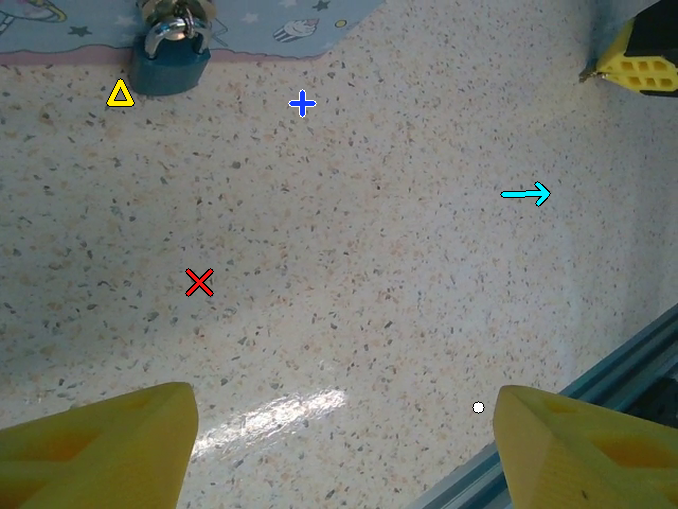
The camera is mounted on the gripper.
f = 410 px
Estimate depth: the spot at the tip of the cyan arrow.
The depth of the spot at the tip of the cyan arrow is 304 mm.
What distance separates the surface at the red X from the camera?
In this image, the depth of the surface at the red X is roughly 166 mm.
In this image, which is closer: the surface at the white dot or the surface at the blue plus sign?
In the depth comparison of the surface at the white dot and the surface at the blue plus sign, the closer one is the surface at the blue plus sign.
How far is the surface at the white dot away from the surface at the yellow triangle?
In the real scene, the surface at the white dot and the surface at the yellow triangle are separated by 249 mm, point to point.
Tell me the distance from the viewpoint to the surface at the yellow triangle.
Relative to the camera, the surface at the yellow triangle sits at a depth of 154 mm.
